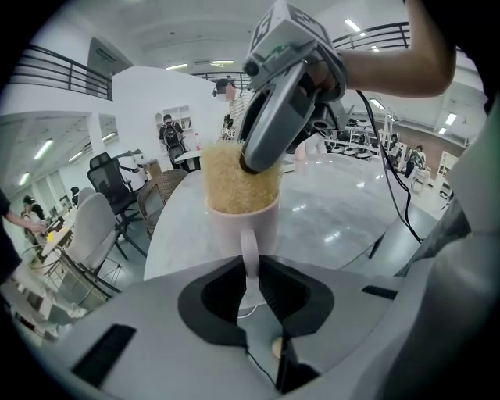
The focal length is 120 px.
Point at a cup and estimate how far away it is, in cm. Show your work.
Location: (248, 235)
Edge pixels: (244, 213), (252, 277)
Size in pixels = √((252 − 244)² + (277 − 213)²) = 64 px
Physical size ≈ 4.9 cm
Distance = focal length × physical size ÷ size in pixels = 120 × 4.9 ÷ 64 = 9.2 cm
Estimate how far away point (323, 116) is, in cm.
10.1
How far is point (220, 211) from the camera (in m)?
0.103
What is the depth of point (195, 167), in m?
1.328
